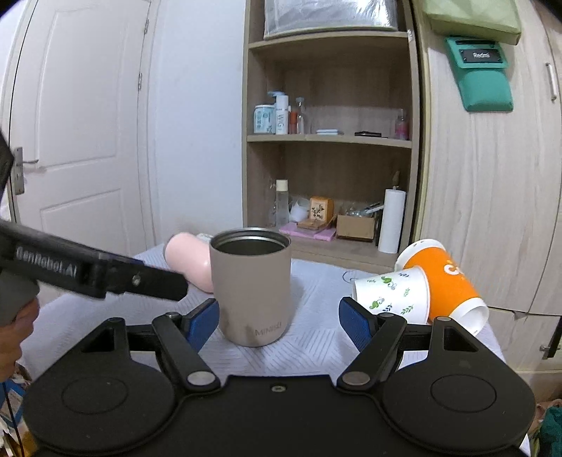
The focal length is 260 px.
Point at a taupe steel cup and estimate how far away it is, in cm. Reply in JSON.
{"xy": [251, 288], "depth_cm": 22.1}
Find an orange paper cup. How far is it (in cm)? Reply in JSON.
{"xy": [446, 287], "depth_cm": 25.4}
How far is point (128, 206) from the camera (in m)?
1.258
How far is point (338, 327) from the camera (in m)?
0.288
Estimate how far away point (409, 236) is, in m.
0.624
